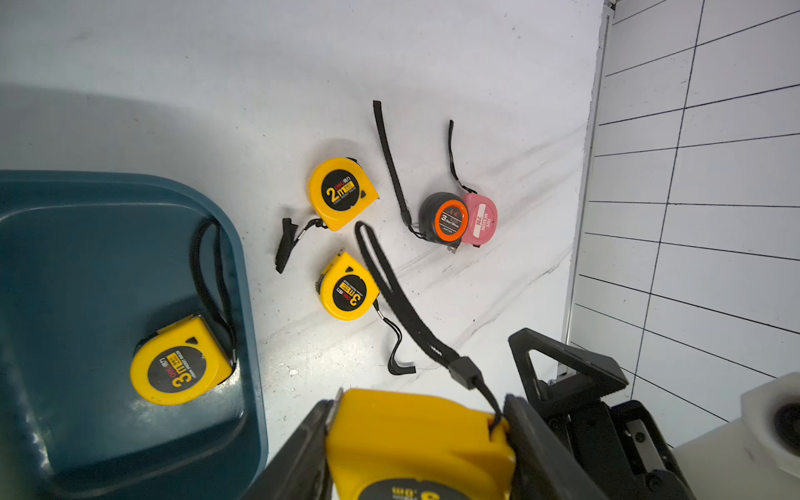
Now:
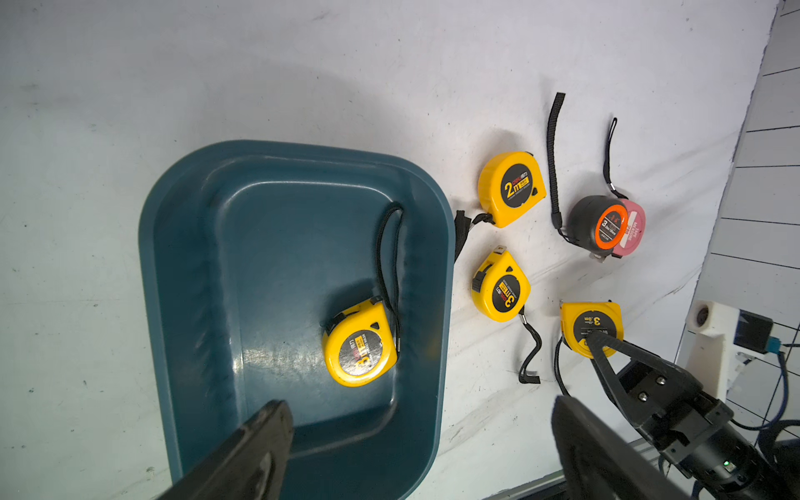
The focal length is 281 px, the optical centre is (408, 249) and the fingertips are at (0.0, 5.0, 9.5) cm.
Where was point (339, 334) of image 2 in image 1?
[145, 354]
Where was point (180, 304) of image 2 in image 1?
out of view
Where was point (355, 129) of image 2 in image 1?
[147, 146]
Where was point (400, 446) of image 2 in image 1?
[248, 460]
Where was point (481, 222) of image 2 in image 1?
[314, 227]
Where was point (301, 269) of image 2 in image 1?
[100, 292]
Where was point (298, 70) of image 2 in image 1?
[60, 91]
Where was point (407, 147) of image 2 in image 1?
[217, 161]
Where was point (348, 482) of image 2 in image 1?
out of view
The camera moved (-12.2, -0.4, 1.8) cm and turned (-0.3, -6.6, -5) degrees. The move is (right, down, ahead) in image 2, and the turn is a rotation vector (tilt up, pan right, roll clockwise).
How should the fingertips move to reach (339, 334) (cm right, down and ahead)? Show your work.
In image 1: (145, 354)
Lens distortion: small
With the camera's turn undone = (145, 354) rotated by (0.3, 6.6, 5) degrees = (193, 323)
Shift in x = 193 - 339 = -146 px
Pixels from centre = 193 - 408 = -215 px
Depth = (focal length * move right - pixels from centre * move ahead) / shift = (281 * (-12.2) - (-215) * 1.8) / (-146) = (-3428.2 - (-387)) / (-146) = -3041.2 / (-146) = 20.8 cm
Right of the camera: about -5.1 cm
Down from the camera: about 5.9 cm
From the fingertips = (right, down, depth) - fingertips = (-5.1, 5.9, 20.8) - (0.0, 5.0, 9.5) = (-5.1, 0.9, 11.3) cm
Would closing now pinch that exact spot? no
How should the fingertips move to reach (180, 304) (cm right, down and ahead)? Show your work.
In image 1: out of view, so can't triangulate
Depth by eye: about 15.2 cm
Right of the camera: about -12.4 cm
Down from the camera: about 2.8 cm
From the fingertips = (right, down, depth) - fingertips = (-12.4, 2.8, 15.2) - (0.0, 5.0, 9.5) = (-12.4, -2.2, 5.7) cm
Would closing now pinch that exact spot? no
